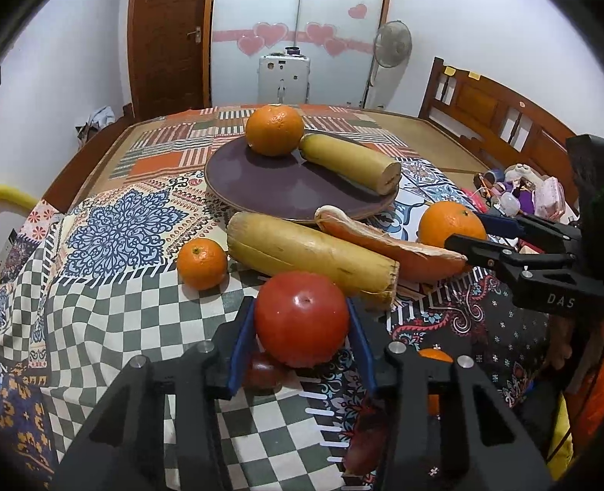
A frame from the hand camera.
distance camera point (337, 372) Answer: Roughly 11.4 centimetres
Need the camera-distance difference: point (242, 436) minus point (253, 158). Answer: Roughly -16.2 centimetres
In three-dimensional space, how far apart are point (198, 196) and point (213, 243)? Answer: Roughly 10.2 centimetres
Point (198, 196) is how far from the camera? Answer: Roughly 21.7 centimetres
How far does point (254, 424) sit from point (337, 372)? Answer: Roughly 5.2 centimetres
